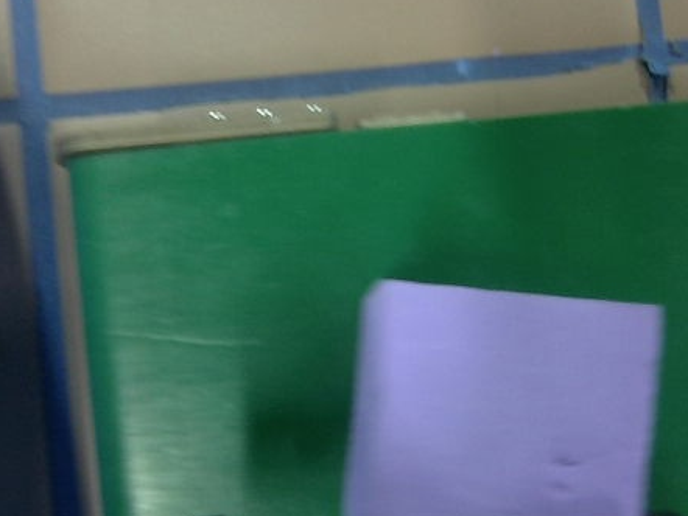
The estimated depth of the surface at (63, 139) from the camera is 0.276 m.
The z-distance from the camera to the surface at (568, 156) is 0.207 m.
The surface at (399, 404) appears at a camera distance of 0.182 m.
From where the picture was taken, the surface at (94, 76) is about 0.278 m away.
